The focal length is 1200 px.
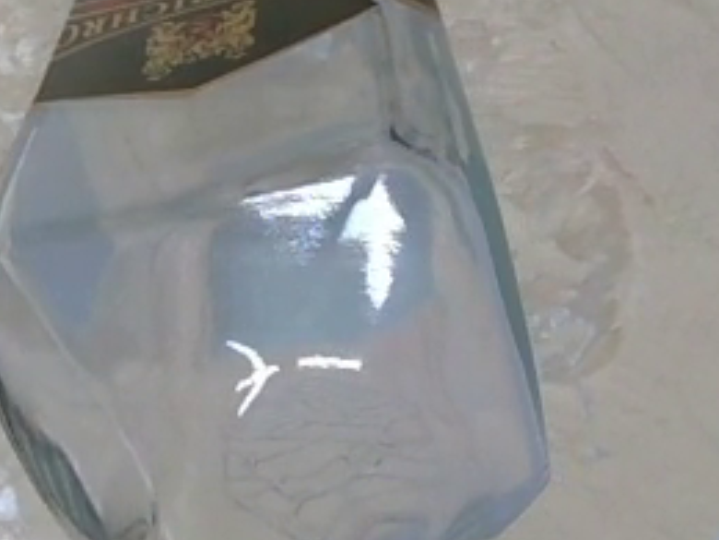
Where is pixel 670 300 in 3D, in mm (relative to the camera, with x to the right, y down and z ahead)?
(99, 10, 390)

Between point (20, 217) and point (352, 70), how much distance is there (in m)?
0.04

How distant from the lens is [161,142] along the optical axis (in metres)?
0.15

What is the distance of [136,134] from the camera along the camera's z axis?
0.488ft

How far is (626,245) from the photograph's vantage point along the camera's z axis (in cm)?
38.3

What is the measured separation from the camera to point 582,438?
38.7 cm

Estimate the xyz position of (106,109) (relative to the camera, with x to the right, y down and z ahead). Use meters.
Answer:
(-0.033, -0.021, 0.155)

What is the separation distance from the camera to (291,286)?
0.13m

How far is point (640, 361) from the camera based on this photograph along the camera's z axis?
39.0 centimetres

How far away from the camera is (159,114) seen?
0.495 feet

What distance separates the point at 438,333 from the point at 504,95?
9.53 inches

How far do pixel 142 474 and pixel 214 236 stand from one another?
0.03m

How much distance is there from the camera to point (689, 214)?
388 millimetres

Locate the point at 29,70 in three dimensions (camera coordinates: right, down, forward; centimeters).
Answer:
(-9.2, -5.5, 32.9)

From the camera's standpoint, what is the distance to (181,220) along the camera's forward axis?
136mm
